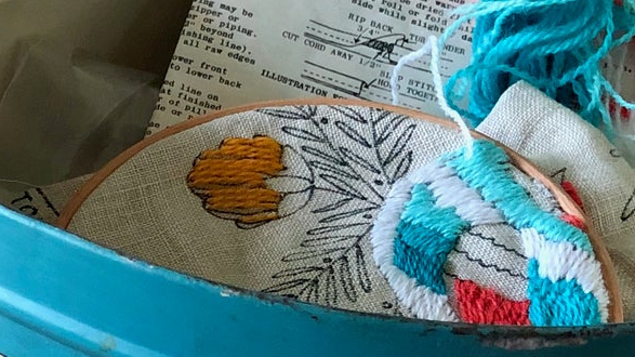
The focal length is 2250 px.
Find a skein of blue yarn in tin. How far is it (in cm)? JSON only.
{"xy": [565, 17], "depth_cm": 70.2}
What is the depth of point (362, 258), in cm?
65.6
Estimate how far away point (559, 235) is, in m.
0.64
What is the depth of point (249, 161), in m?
0.67
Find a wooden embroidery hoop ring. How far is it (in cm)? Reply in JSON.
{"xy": [378, 107], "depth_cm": 68.3}
